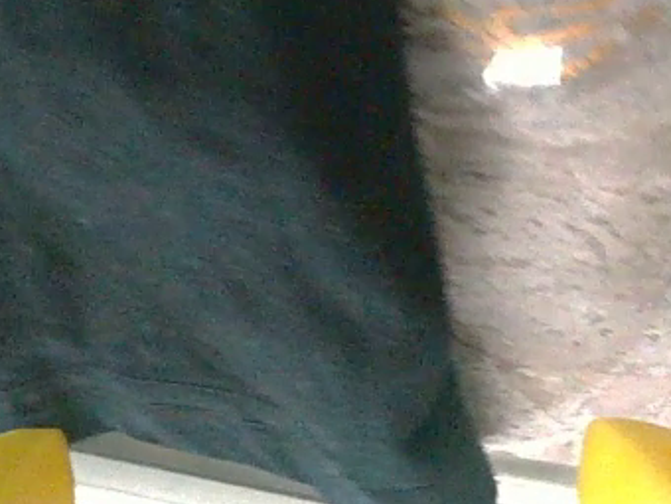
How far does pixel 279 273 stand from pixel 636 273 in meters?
0.050

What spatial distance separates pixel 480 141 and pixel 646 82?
0.074ft

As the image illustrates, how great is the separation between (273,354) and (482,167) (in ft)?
0.144

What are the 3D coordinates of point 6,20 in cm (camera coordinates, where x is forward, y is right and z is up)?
(10.8, -4.8, 3.4)

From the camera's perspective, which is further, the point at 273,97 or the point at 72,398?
the point at 72,398

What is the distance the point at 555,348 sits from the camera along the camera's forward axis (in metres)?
0.123

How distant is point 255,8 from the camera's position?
0.312ft

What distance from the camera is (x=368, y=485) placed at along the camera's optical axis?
0.407 feet

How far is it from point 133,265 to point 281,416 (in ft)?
0.119

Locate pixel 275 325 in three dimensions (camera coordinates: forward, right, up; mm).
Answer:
(119, -9, -11)

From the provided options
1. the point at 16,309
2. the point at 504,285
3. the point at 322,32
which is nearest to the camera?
the point at 322,32

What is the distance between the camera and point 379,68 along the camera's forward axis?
0.099 metres

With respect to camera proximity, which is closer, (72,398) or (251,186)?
(251,186)

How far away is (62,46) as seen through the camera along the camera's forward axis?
4.22 inches

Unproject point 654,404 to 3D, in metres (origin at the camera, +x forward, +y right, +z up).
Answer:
(0.123, 0.049, -0.023)

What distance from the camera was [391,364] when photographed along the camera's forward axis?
4.33 inches

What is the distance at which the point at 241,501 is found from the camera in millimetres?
186

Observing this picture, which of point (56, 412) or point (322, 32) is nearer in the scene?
point (322, 32)

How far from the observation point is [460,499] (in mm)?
125

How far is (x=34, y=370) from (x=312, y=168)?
0.089 metres

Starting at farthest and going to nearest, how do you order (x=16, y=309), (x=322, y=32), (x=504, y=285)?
(x=16, y=309), (x=504, y=285), (x=322, y=32)

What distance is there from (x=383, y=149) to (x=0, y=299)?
0.293 feet

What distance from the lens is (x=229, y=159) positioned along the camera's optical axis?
10.5cm
